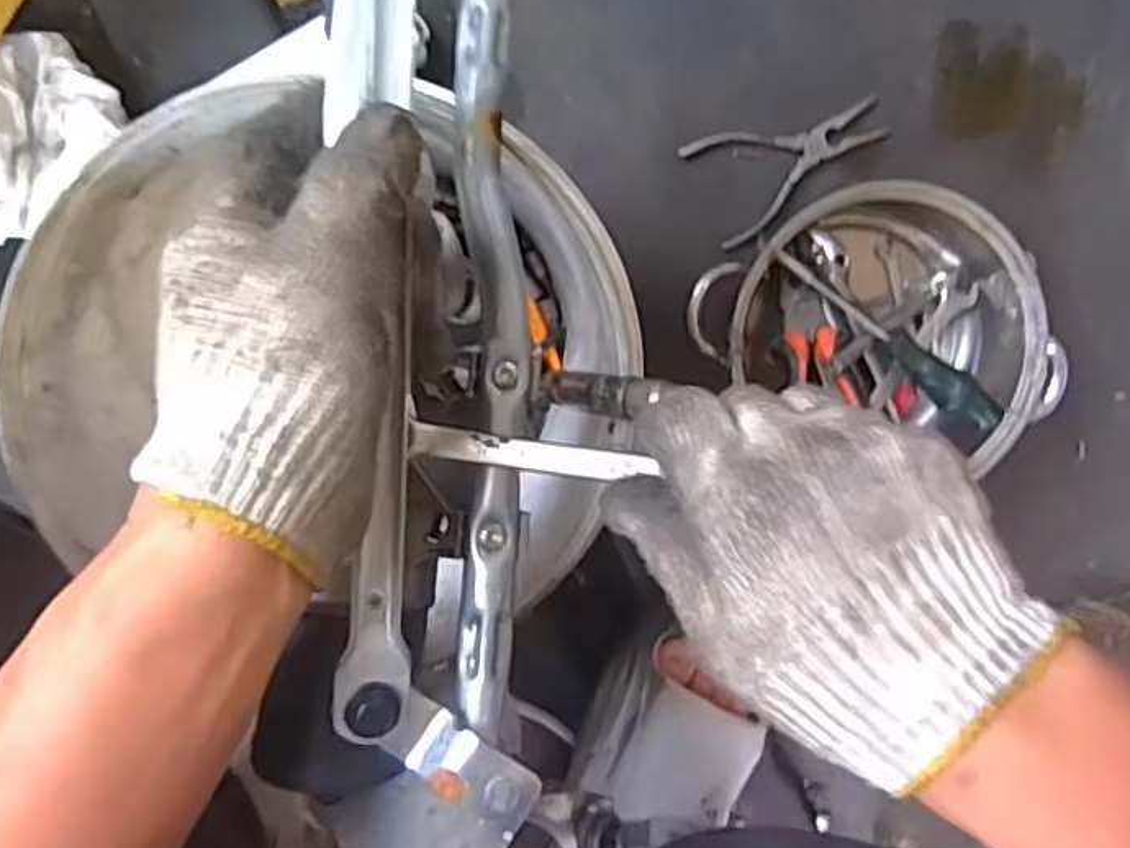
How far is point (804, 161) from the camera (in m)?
0.663
